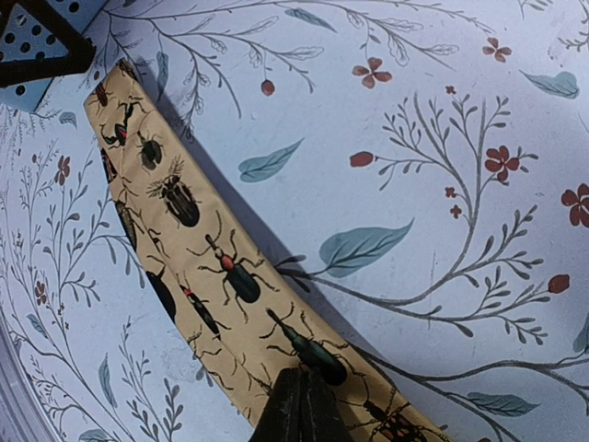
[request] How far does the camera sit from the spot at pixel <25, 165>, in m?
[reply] 0.173 m
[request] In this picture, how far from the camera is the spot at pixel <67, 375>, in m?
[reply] 0.131 m
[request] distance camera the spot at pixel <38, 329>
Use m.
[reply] 0.143 m
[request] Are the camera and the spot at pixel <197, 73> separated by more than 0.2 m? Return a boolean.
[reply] false
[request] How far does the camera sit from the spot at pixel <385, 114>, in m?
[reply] 0.105 m
